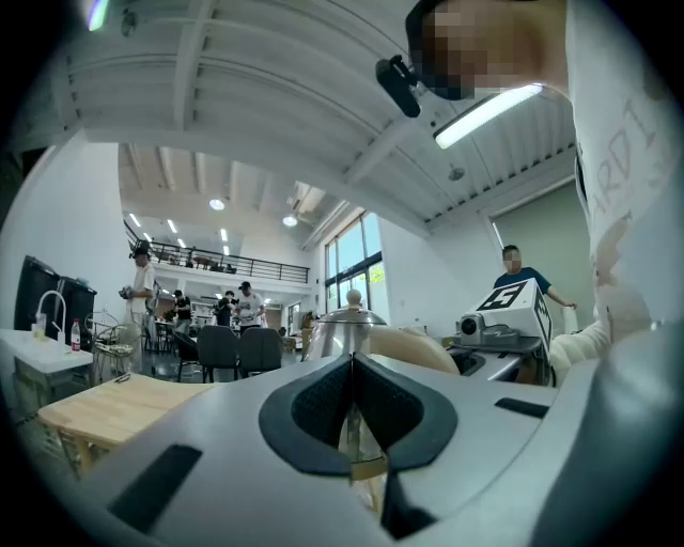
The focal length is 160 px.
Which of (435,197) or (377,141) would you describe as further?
(435,197)

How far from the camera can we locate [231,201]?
494.2 centimetres

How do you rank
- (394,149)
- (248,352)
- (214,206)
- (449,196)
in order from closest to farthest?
(248,352)
(394,149)
(449,196)
(214,206)

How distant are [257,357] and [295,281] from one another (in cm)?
491.8

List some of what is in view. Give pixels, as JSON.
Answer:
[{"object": "kettle", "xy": [343, 331]}]

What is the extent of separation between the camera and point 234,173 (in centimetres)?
382.8

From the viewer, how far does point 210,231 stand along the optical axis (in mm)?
4749

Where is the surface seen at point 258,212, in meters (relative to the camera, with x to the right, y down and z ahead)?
(-3.395, -2.426, 5.583)

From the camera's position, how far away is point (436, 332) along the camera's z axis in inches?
104.68

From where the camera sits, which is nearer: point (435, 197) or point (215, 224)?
point (435, 197)

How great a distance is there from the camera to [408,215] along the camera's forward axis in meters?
2.53

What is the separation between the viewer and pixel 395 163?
5.563ft

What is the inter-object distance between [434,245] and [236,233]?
6.26 meters

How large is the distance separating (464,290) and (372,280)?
251.7cm

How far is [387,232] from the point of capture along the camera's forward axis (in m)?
3.92

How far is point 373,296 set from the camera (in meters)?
4.47

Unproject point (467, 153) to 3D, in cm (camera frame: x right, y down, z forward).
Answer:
(147.2, -147.1, 139.8)

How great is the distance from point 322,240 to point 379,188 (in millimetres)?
4622
